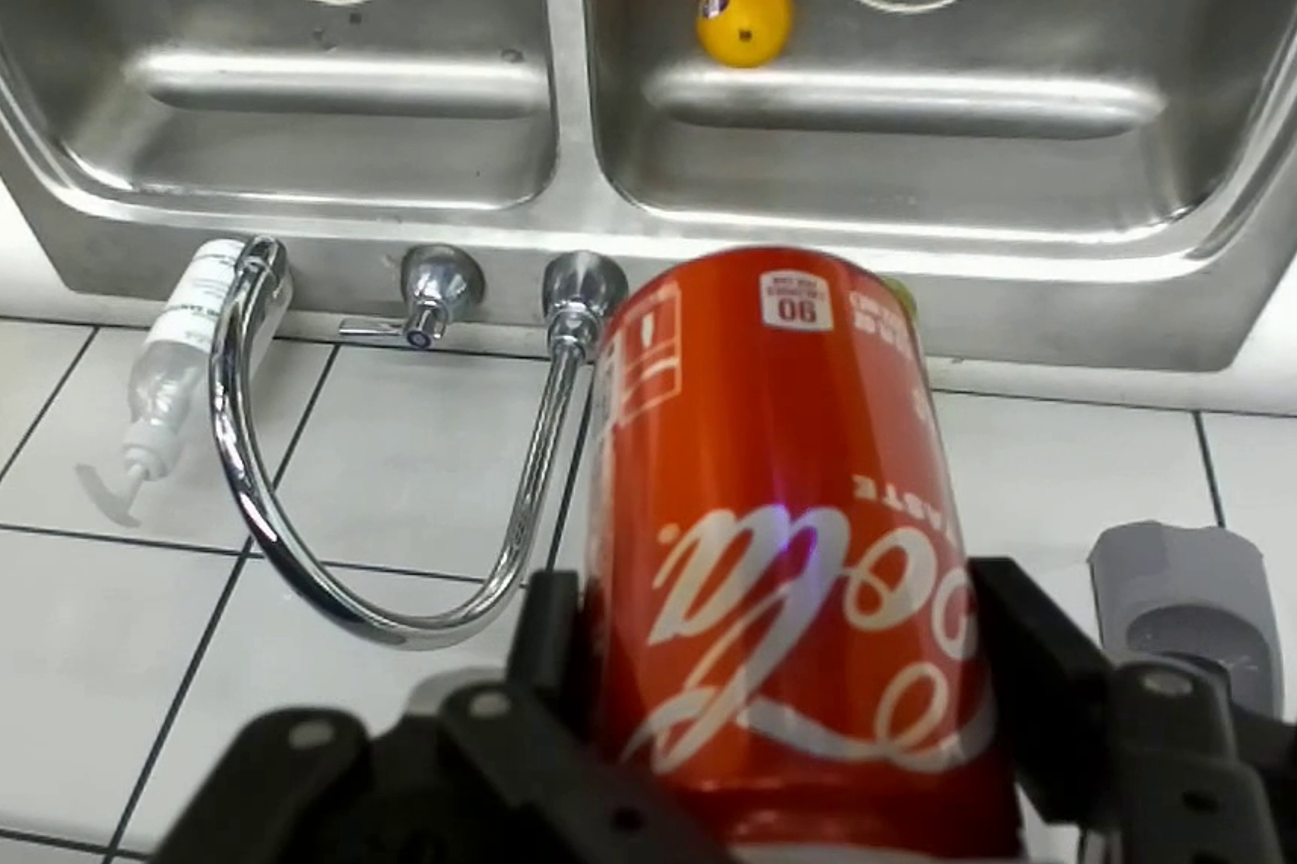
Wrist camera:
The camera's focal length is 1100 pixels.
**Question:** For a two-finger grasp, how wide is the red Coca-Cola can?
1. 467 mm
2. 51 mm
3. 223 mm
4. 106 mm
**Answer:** 2.

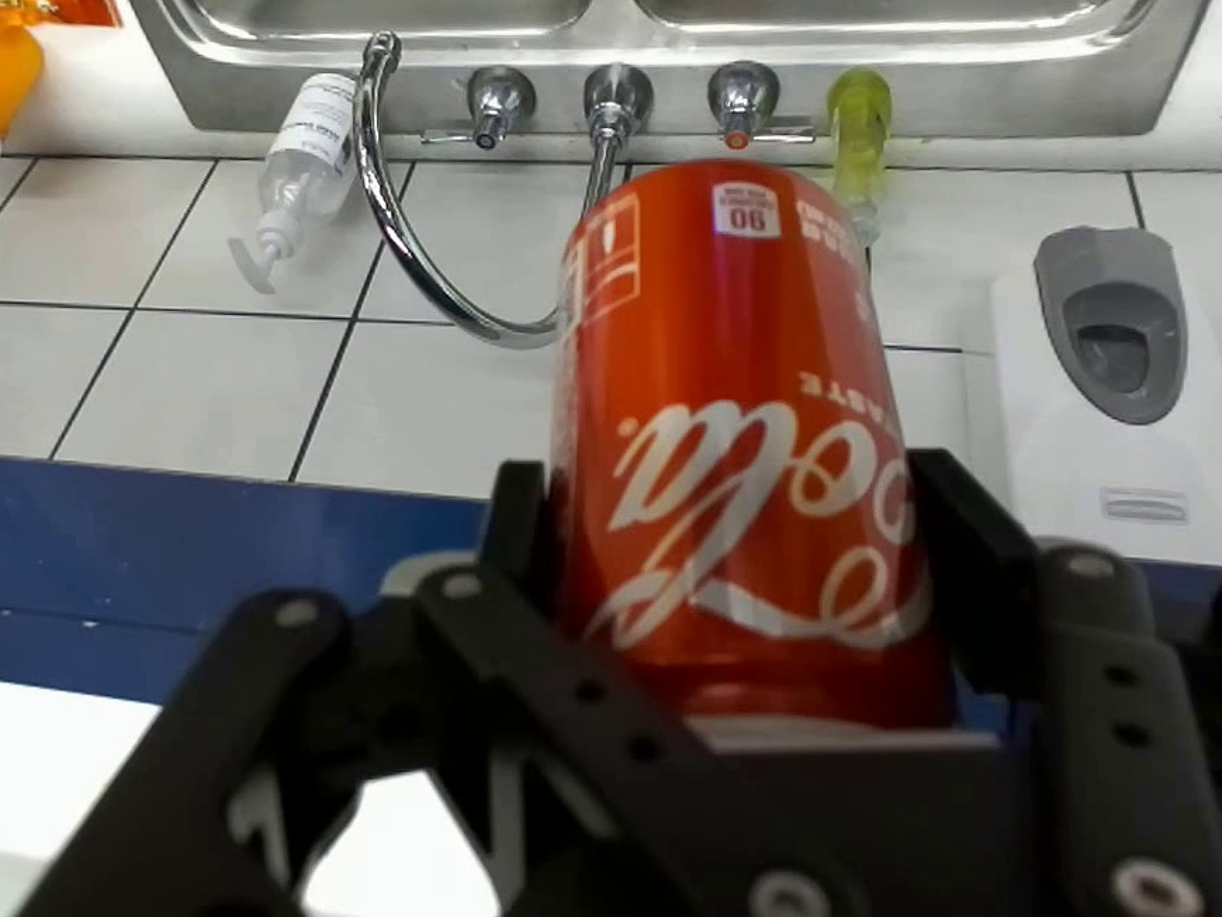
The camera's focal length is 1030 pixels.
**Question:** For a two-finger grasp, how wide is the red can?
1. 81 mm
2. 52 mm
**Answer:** 2.

